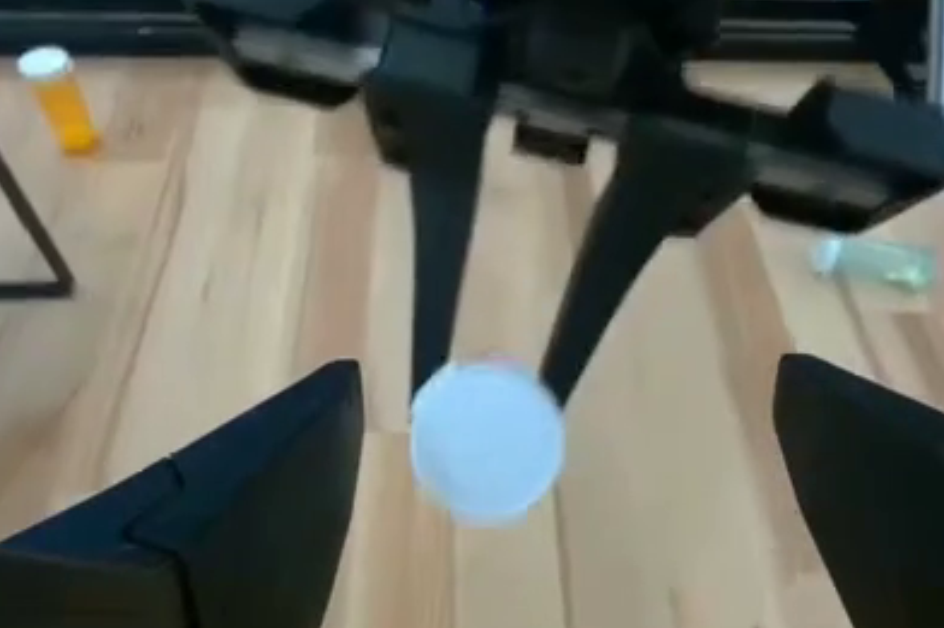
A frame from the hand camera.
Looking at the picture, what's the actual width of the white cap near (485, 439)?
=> about 0.026 m
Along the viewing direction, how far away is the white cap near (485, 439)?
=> about 0.132 m
